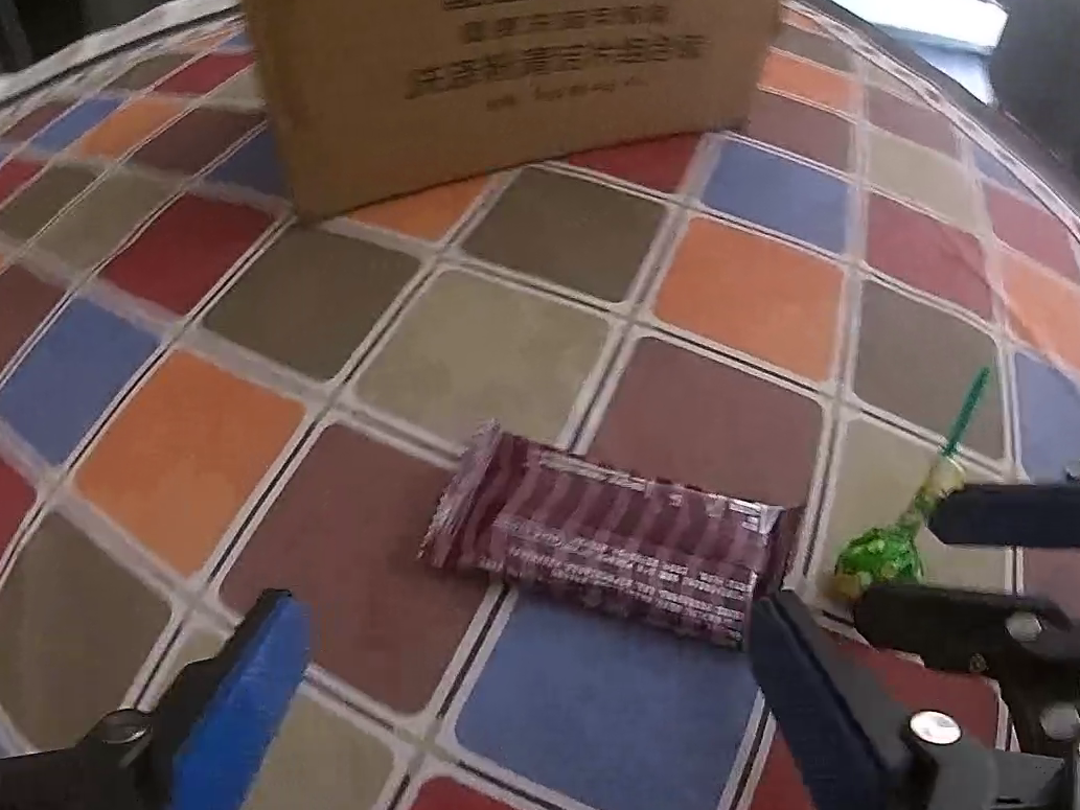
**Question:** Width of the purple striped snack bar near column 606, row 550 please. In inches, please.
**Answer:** The purple striped snack bar near column 606, row 550: about 1.5 inches.

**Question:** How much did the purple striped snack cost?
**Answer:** I can't tell its price from the photo.

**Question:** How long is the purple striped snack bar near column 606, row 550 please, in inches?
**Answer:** It comes to about 3.5 inches.

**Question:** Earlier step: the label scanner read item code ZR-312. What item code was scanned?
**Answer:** The scanned item code was ZR-312.

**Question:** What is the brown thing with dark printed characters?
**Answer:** A cardboard box.

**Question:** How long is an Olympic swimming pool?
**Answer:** 50 metres.

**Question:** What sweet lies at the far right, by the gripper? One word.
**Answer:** Lollipop

